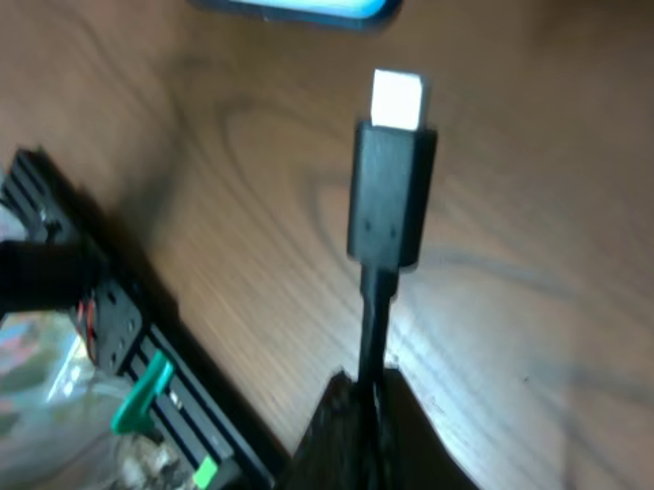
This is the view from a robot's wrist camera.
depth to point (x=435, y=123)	10.7 in
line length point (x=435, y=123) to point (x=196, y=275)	8.9 in
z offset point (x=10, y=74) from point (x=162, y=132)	6.4 in
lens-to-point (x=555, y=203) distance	9.1 in
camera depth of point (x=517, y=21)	9.8 in
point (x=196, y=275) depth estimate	14.7 in
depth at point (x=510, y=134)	9.7 in
